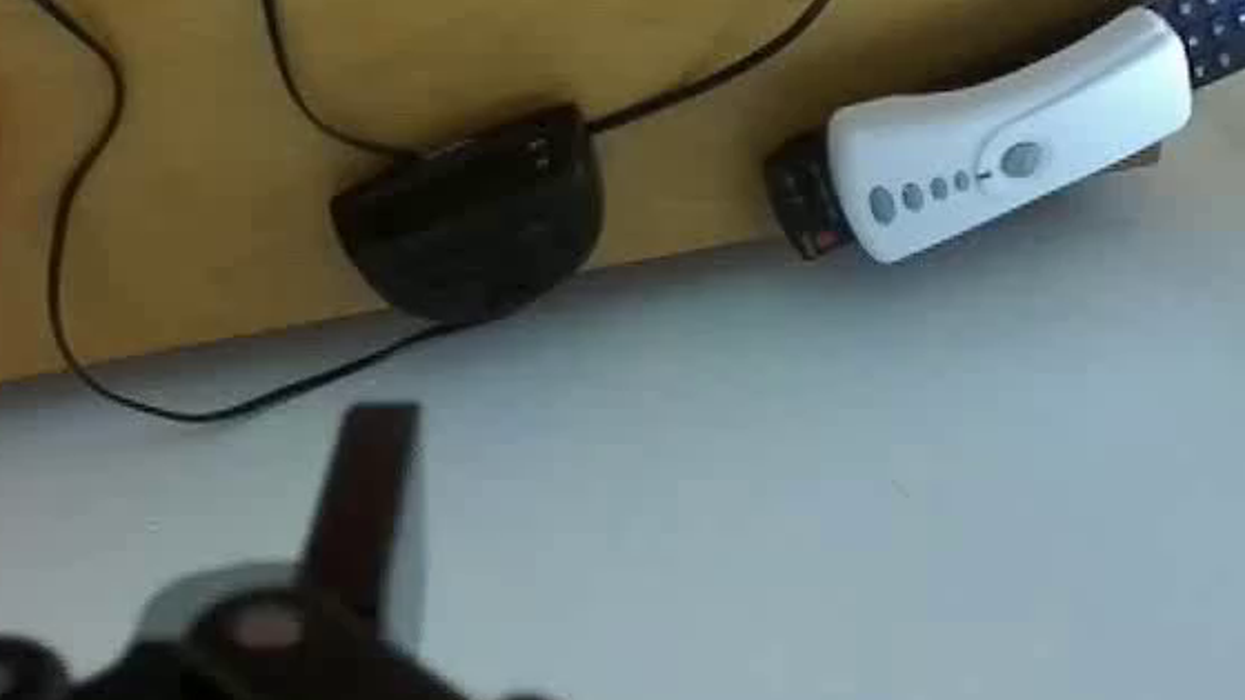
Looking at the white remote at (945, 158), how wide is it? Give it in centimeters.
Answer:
4.9 cm
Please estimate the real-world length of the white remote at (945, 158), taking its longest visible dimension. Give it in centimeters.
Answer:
13.6 cm
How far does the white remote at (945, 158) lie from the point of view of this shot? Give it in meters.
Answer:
0.610 m
